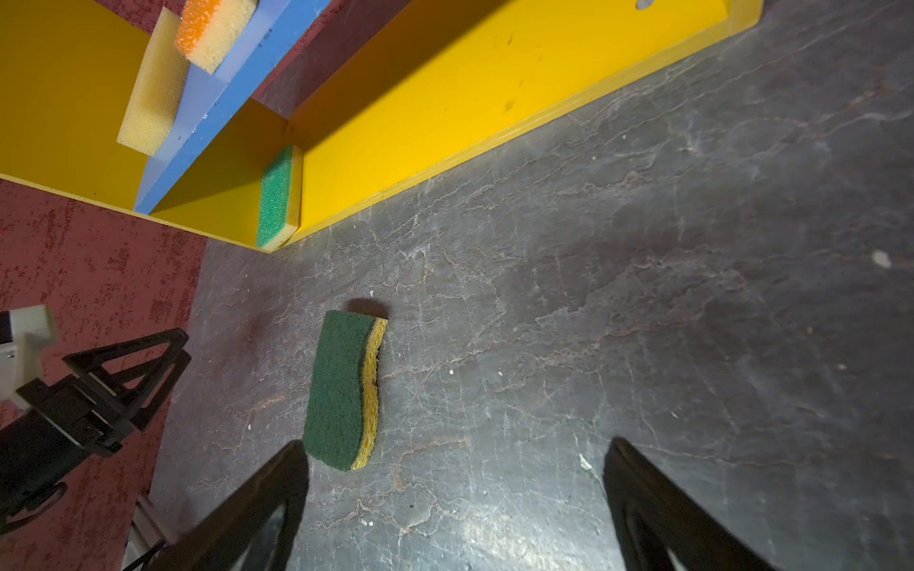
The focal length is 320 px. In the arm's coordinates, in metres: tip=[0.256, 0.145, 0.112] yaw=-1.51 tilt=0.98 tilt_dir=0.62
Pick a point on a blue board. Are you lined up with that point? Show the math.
Blue board: at (217, 93)
Spot straight below the gripper: (571, 433)
Error right in the image ~ -0.151 m
Error up in the image ~ 0.187 m
Image right, in the arm's axes = (cos(yaw), sin(yaw)) = (cos(-1.51), sin(-1.51)) = (0.061, -0.998)
Image up, in the arm's axes = (-sin(yaw), cos(yaw)) = (0.998, 0.061)
Move = error right * image right + error up * image up = -0.151 * (0.061, -0.998) + 0.187 * (0.998, 0.061) = (0.177, 0.162) m
Goal = tip + move = (0.256, 0.145) + (0.177, 0.162) = (0.433, 0.307) m
Distance to move = sqrt(0.177**2 + 0.162**2) = 0.240 m
Lined up (within 0.02 m)? 0.240 >= 0.02, so no
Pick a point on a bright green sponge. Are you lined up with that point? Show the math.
Bright green sponge: at (281, 183)
Spot straight below the gripper: (571, 433)
Error right in the image ~ -0.314 m
Error up in the image ~ 0.250 m
Image right, in the arm's axes = (cos(yaw), sin(yaw)) = (cos(-1.51), sin(-1.51)) = (0.061, -0.998)
Image up, in the arm's axes = (-sin(yaw), cos(yaw)) = (0.998, 0.061)
Move = error right * image right + error up * image up = -0.314 * (0.061, -0.998) + 0.250 * (0.998, 0.061) = (0.230, 0.329) m
Goal = tip + move = (0.256, 0.145) + (0.230, 0.329) = (0.486, 0.474) m
Distance to move = sqrt(0.230**2 + 0.329**2) = 0.401 m
Lined up (within 0.02 m)? 0.401 >= 0.02, so no
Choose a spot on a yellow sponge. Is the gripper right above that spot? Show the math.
Yellow sponge: at (214, 20)
Spot straight below the gripper: (571, 433)
Error right in the image ~ -0.127 m
Error up in the image ~ 0.212 m
Image right, in the arm's axes = (cos(yaw), sin(yaw)) = (cos(-1.51), sin(-1.51)) = (0.061, -0.998)
Image up, in the arm's axes = (-sin(yaw), cos(yaw)) = (0.998, 0.061)
Move = error right * image right + error up * image up = -0.127 * (0.061, -0.998) + 0.212 * (0.998, 0.061) = (0.204, 0.140) m
Goal = tip + move = (0.256, 0.145) + (0.204, 0.140) = (0.460, 0.285) m
Distance to move = sqrt(0.204**2 + 0.140**2) = 0.247 m
Lined up (within 0.02 m)? 0.247 >= 0.02, so no
